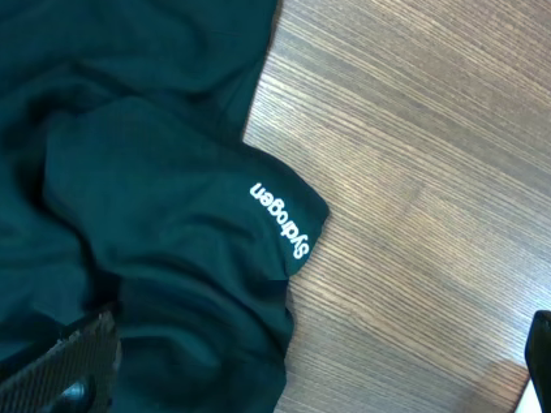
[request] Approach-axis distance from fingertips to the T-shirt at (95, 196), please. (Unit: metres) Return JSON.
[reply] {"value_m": 0.10}
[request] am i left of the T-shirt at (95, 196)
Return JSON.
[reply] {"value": false}
